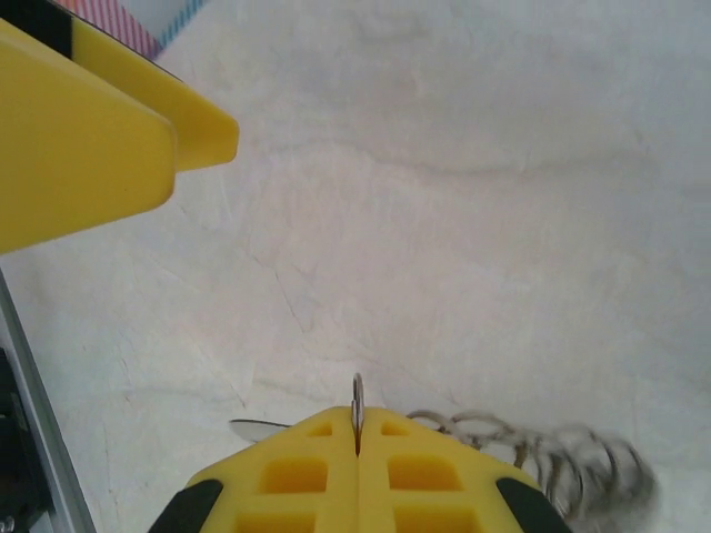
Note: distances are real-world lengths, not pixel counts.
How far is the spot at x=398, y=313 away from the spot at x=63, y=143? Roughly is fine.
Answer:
About 10 inches.
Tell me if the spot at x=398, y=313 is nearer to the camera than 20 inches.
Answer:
Yes.
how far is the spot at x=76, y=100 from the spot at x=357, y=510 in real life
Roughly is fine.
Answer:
About 3 inches.
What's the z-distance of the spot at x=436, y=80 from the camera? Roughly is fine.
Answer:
About 13 inches.
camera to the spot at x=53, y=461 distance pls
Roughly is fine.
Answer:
About 14 inches.
